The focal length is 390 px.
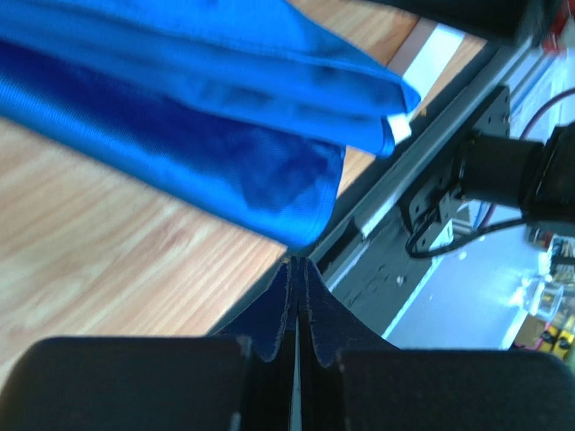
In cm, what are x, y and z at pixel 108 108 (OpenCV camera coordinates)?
(-6.8, -4.1, 14.9)

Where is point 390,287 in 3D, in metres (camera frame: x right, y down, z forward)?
(0.091, 0.063, 0.339)

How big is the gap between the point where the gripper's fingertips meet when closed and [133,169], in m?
0.078

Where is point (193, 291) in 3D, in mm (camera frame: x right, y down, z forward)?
(-49, 40, 205)

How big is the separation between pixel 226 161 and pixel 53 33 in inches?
3.11

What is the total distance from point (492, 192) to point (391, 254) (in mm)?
106

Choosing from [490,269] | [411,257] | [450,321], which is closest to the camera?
[411,257]

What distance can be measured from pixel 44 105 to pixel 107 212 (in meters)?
0.048

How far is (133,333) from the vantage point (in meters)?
0.188

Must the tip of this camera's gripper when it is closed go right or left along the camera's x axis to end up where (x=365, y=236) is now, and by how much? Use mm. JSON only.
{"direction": "right", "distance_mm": 56}

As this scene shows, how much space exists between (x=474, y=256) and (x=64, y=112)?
0.470 metres

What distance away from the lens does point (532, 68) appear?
450mm

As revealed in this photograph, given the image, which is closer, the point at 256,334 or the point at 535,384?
the point at 535,384

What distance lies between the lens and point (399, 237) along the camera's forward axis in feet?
1.091

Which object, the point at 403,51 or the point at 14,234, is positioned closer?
the point at 14,234

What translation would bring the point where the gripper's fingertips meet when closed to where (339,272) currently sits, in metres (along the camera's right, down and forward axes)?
(0.035, 0.022, 0.138)

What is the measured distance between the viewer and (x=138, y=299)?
0.185 m

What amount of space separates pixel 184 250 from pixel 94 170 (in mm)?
58

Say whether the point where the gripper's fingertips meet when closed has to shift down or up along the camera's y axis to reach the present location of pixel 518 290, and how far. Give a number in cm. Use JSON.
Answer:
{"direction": "down", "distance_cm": 11.7}

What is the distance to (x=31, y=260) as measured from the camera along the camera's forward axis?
150 millimetres

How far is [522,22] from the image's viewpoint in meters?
0.135

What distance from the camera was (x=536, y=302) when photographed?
705mm

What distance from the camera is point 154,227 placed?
0.181 meters

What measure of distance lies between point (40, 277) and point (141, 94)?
8.2cm

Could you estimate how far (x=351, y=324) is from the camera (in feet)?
0.282

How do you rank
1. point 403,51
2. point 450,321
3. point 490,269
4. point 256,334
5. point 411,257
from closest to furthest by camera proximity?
point 256,334 → point 403,51 → point 411,257 → point 450,321 → point 490,269

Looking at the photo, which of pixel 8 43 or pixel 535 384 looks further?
pixel 8 43
